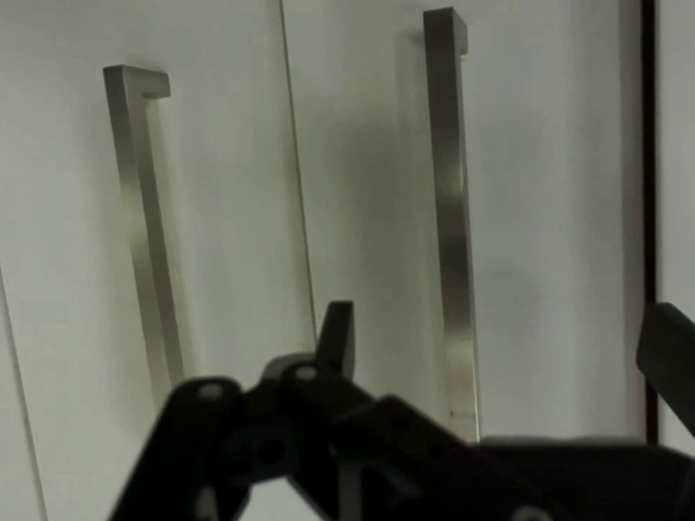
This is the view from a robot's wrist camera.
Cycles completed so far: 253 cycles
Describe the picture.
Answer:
A black gripper is in front of pale panels fitted with two long metal handles.
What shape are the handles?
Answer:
Long, straight bars
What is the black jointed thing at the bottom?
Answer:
It looks like the robot's gripper.
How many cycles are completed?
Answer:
253 cycles
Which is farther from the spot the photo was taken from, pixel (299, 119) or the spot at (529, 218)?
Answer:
Pixel (299, 119) sits farther back.
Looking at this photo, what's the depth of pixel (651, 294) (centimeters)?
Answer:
Looks like 20.9 cm.
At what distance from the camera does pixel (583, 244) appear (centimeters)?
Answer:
21.8 cm from the camera.
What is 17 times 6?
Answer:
17 times 6 is 102.
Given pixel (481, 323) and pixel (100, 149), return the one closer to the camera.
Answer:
Pixel (481, 323).
